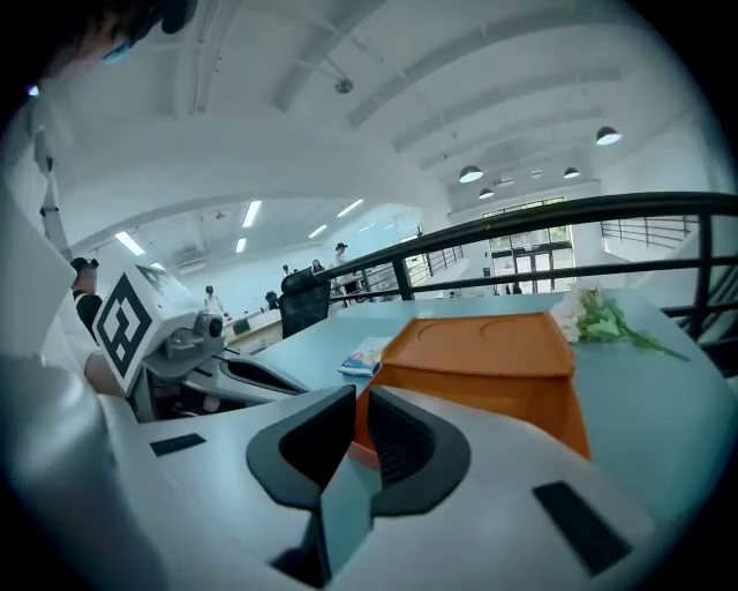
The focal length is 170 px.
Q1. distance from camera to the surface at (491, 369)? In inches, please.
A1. About 6.5 inches.

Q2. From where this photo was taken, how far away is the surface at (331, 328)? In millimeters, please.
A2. About 725 millimeters.

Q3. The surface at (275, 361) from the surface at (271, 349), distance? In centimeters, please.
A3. About 17.0 centimeters.

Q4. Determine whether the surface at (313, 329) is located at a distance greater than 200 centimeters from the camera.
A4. Nope.

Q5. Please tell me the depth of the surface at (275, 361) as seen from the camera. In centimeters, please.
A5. About 52.1 centimeters.

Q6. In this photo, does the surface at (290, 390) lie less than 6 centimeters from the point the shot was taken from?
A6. Nope.

